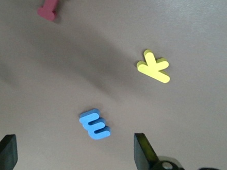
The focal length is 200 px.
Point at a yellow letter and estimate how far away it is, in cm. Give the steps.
Pixel: (154, 66)
Endpoints: (150, 76), (160, 58)
Apparent size = √((160 - 150)² + (76 - 58)²) = 21 px
True size ≈ 1.9 cm
Distance from the camera = focal length · true size / apparent size = 200 · 1.9 / 21 = 18.1 cm
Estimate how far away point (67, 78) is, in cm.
20.7
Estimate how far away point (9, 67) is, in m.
0.21
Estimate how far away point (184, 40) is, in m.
0.18
